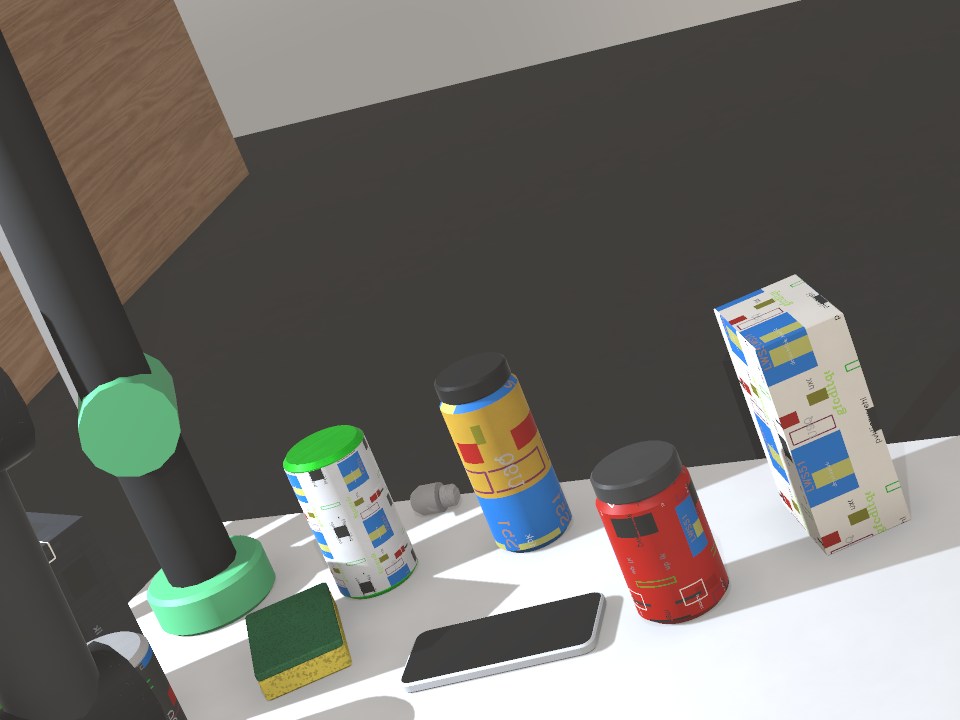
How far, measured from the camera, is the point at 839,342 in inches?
52.39

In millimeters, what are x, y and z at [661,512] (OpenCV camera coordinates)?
(118, 99, 1333)

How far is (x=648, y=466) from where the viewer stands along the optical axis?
134.0 centimetres

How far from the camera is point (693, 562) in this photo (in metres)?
1.35

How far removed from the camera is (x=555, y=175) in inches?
207.56

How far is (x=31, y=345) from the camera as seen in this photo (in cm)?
523.2

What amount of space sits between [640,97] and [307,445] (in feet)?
13.75

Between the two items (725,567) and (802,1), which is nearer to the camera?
(725,567)

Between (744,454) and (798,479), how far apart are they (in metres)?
2.09

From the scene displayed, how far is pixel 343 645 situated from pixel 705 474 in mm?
304

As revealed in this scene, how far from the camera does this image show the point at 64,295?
1536 mm

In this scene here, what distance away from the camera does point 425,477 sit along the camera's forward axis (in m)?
3.84

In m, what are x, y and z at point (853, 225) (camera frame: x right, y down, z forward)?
(0.766, -0.276, 4.198)

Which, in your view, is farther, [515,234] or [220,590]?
[515,234]

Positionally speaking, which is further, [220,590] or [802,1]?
[802,1]

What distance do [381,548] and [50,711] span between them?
408 mm

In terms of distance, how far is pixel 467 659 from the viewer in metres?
1.41
